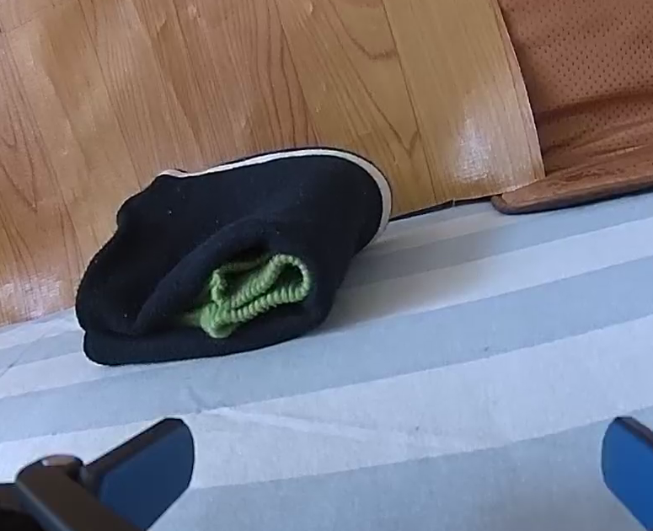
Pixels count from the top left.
### Please tell me whether the spot at pixel (495, 351) or the spot at pixel (218, 136) is farther from the camera.
The spot at pixel (218, 136).

### As seen in the photo, which lies farther from the camera: the spot at pixel (404, 245) or the spot at pixel (446, 509)?
The spot at pixel (404, 245).

### Using depth, how far is the spot at pixel (218, 136) from the spot at pixel (640, 353)?
43.8 centimetres.

### nearer the camera? the spot at pixel (628, 248) or the spot at pixel (640, 353)
The spot at pixel (640, 353).

### Camera distance of the spot at pixel (72, 70)?
55.6 centimetres.

### How much distance lies between the spot at pixel (446, 509) and the spot at pixel (72, 70), point to point?
54.3 centimetres.

